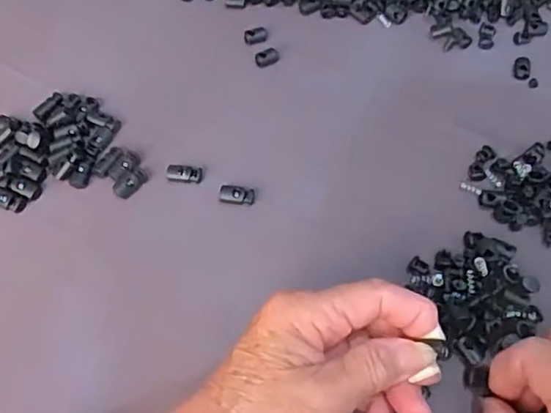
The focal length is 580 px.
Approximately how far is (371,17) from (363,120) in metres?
0.093

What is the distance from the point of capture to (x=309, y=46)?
0.413 meters

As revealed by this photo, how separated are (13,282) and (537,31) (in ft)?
1.273

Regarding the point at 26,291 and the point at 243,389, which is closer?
the point at 243,389

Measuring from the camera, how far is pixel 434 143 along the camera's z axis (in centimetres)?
37.5

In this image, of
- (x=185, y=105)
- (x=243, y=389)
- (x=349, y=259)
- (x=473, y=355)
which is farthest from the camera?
(x=185, y=105)

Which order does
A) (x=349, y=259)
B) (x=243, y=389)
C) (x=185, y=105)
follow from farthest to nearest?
(x=185, y=105) > (x=349, y=259) > (x=243, y=389)

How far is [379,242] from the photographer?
0.342m

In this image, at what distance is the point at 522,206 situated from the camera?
349 mm

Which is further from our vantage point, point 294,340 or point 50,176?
point 50,176

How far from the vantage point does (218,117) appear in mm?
385

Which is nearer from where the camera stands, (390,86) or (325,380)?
(325,380)

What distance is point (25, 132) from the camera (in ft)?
1.166

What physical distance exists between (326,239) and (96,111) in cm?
17.1

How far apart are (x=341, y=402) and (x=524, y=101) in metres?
0.255

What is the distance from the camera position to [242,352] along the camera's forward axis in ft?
0.811

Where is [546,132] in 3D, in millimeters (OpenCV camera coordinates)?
(176, -48, 379)

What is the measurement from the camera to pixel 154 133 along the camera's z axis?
14.80 inches

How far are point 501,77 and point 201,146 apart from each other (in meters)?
0.212

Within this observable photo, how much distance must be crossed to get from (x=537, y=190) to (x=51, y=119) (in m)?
0.303

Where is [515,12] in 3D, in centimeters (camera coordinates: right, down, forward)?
(17.6, -14.2, 42.7)

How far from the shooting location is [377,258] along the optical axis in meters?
0.336

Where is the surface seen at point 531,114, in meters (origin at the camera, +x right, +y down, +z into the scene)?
(0.170, -0.061, 0.387)
